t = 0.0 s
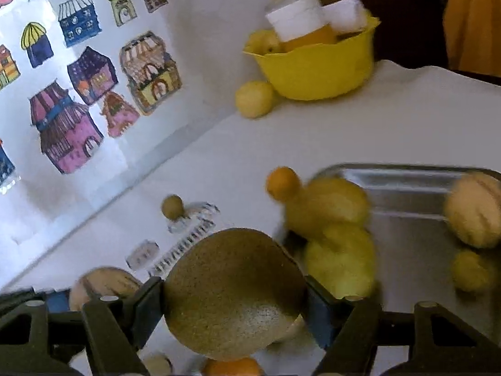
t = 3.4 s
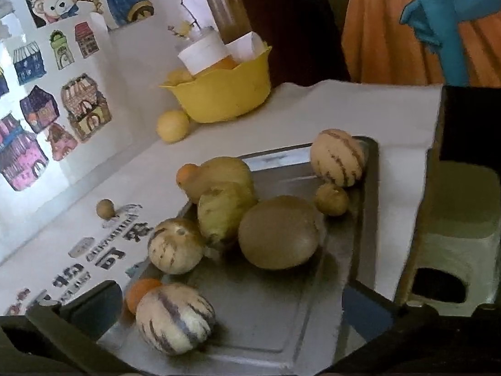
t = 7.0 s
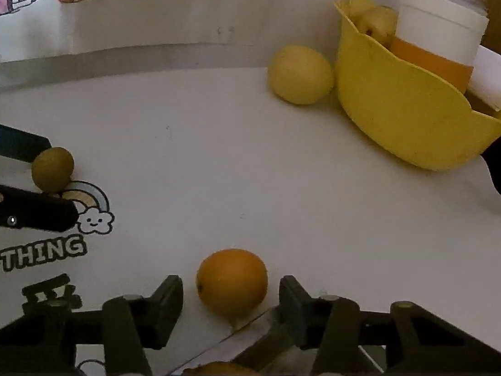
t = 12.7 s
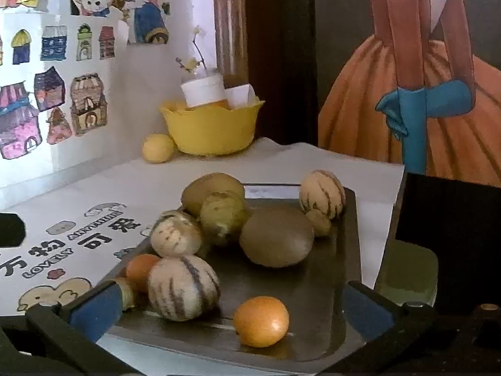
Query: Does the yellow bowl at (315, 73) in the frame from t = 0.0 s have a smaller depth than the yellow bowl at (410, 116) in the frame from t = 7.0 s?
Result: No.
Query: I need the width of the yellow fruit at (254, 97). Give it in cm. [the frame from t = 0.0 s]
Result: 6.3 cm.
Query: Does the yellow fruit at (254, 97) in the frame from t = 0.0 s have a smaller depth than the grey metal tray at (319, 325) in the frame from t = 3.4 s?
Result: No.
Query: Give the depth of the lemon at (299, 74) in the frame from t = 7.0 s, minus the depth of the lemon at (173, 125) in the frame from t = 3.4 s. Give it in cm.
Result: -30.9 cm.
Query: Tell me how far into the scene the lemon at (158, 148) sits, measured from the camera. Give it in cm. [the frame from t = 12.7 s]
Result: 63.1 cm.
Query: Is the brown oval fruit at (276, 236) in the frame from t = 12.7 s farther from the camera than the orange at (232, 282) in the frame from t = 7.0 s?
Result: Yes.
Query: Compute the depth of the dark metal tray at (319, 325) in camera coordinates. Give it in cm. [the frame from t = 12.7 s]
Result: 22.2 cm.
